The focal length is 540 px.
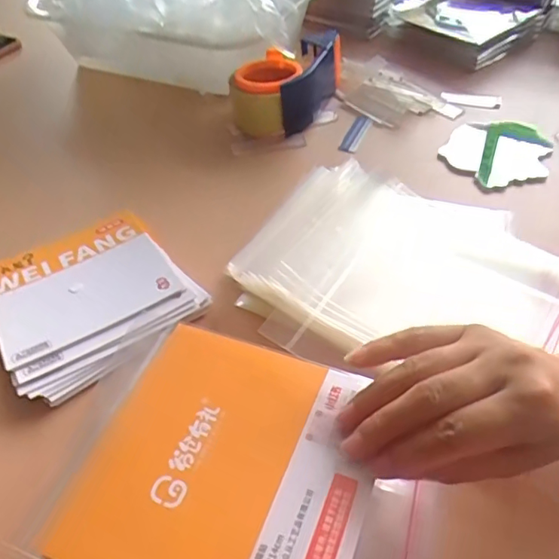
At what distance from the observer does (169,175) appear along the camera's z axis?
0.604m

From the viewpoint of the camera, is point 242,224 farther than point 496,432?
Yes

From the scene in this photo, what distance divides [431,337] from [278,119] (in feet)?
1.171

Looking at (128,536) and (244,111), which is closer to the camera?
(128,536)

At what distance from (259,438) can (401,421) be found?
0.239 feet

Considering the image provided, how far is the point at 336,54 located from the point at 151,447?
0.502 m

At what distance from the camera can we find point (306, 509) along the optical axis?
0.238m

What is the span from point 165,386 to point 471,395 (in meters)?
0.158

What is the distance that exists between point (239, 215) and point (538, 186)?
12.19 inches

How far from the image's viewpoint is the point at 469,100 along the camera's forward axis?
0.620 metres

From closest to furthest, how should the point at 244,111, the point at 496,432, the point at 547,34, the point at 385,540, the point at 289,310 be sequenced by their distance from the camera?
the point at 496,432
the point at 385,540
the point at 289,310
the point at 244,111
the point at 547,34

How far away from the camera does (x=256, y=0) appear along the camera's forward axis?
0.560 m

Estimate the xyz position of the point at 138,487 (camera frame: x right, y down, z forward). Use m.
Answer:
(-0.066, 0.097, 0.251)

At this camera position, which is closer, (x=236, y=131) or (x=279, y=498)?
(x=279, y=498)

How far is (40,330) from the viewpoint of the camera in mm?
398

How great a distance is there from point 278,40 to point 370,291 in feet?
1.074

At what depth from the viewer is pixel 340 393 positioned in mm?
279

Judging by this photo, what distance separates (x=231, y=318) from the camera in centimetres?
41.2

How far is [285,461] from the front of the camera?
261mm

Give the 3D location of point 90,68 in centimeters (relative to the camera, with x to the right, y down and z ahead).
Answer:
(-24.6, -27.4, 69.5)

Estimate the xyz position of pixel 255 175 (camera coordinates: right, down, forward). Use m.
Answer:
(-0.027, -0.112, 0.581)

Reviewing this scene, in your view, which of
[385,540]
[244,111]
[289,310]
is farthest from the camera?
[244,111]

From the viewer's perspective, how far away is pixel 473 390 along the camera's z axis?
237mm
